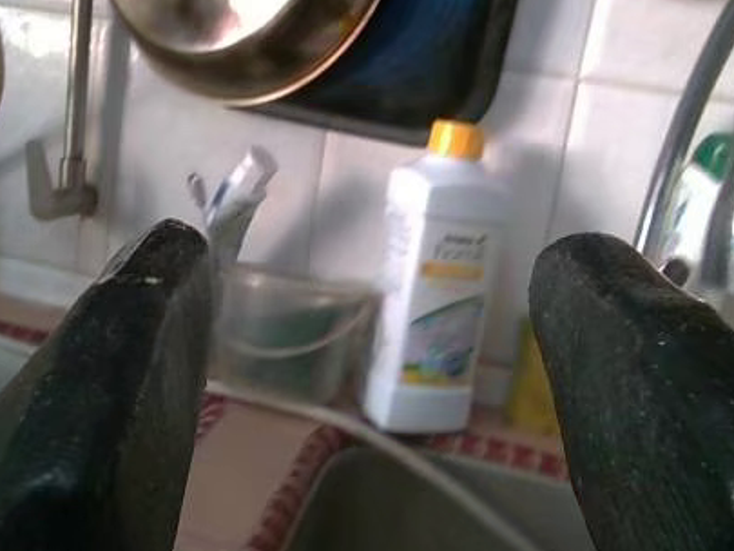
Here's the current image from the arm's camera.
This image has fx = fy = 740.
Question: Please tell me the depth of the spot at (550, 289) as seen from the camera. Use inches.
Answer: 4 in

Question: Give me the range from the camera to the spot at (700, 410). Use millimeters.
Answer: 66 mm

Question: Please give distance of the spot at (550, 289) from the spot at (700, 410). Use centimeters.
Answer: 4 cm

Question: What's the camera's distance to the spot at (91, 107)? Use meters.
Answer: 0.62 m

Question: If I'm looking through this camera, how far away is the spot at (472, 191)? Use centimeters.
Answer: 50 cm

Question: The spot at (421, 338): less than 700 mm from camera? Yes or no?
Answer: yes

